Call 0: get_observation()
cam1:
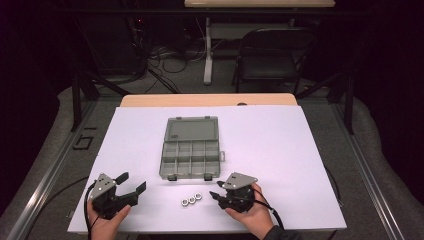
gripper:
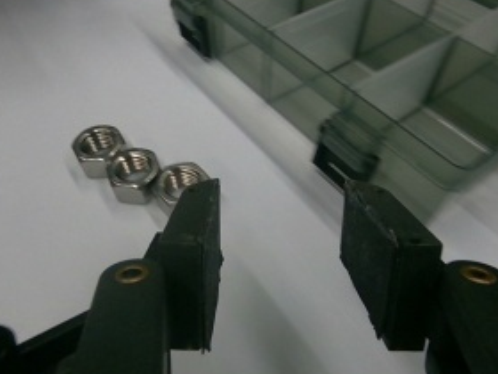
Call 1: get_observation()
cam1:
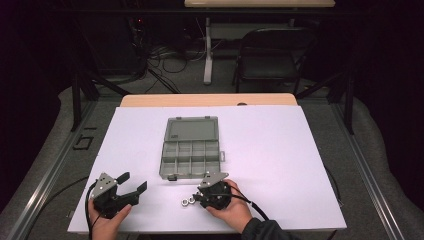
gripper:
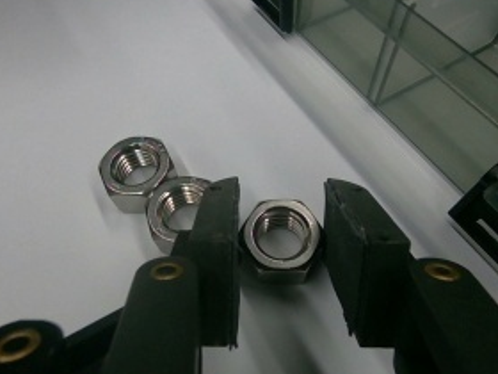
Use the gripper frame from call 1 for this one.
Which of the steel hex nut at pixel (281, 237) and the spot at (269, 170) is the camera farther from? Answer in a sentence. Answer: The spot at (269, 170) is further.
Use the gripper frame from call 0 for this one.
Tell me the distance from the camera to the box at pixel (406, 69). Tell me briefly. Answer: 15.4 cm, roughly.
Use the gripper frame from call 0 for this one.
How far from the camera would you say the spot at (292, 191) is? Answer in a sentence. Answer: It's about 16.6 cm away.
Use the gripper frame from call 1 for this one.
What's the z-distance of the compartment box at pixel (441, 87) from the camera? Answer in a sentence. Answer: That's 10.2 cm.
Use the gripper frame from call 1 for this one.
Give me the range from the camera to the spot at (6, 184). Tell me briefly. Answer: Roughly 12.9 cm.
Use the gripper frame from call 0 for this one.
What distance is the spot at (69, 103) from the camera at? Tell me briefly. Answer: 19.8 cm or so.
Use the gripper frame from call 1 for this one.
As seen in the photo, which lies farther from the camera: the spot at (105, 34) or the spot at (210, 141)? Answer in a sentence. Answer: The spot at (105, 34) is more distant.
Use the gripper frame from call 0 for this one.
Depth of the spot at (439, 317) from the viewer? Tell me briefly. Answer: Estimated at 6.9 cm.
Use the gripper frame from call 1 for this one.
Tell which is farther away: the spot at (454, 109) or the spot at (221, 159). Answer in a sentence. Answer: That's the spot at (221, 159).
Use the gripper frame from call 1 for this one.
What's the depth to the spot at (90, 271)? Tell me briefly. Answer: Close to 11.3 cm.
